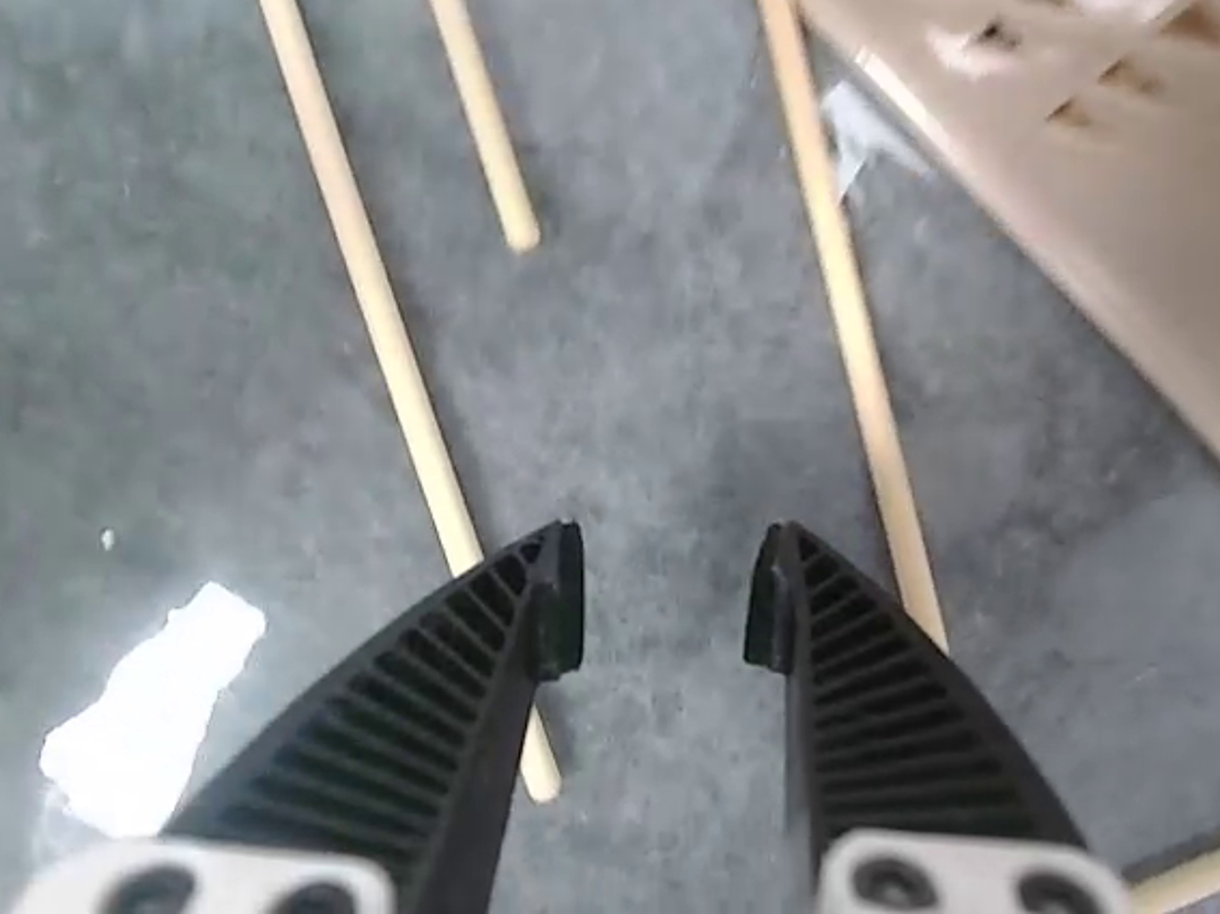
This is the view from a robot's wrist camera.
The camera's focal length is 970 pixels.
**narrower than 2 inches, the white scrap? (yes/no)**
Yes.

**how long the white scrap in real life
No need to be exact.**
2 inches.

**Range to the white scrap? No need to be exact.**
7 inches.

